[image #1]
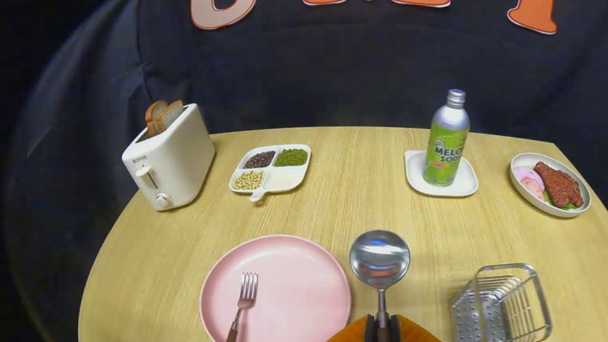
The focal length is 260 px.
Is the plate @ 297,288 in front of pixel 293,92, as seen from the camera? yes
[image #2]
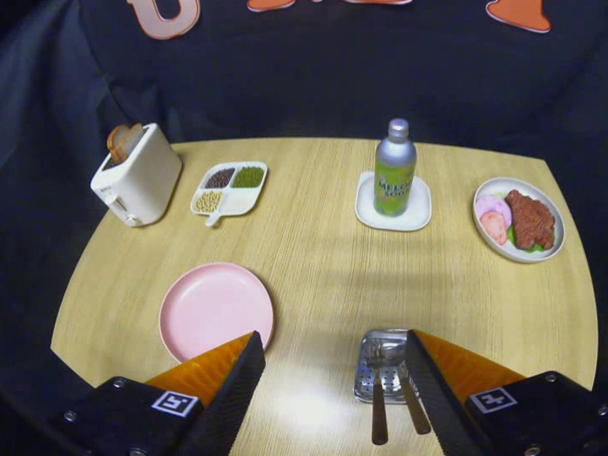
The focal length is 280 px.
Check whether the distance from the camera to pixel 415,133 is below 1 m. yes
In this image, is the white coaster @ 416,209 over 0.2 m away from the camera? yes
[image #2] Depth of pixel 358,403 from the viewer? ~0.288 m
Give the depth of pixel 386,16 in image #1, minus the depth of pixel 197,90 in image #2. -0.181 m
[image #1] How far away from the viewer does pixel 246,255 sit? ~0.344 m
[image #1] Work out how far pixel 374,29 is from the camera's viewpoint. ~0.530 m
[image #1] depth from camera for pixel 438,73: ~0.554 m
